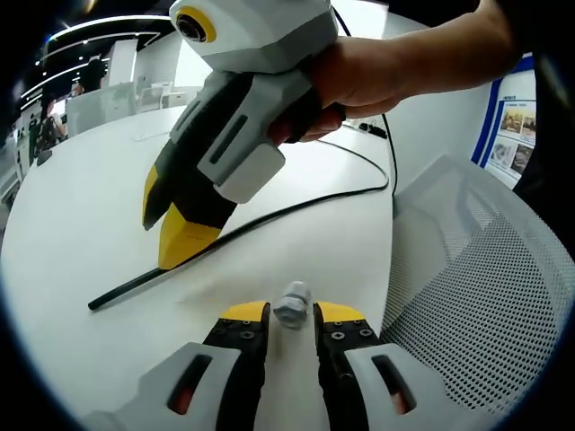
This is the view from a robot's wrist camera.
- distance from point (240, 296) to point (257, 352) (cm): 8
- line length point (341, 292) to point (321, 338) (cm): 9
- measured depth of point (240, 296) (cm): 13
- lens-to-point (341, 292) distance (cm): 16
- point (321, 338) camera distance (cm): 7
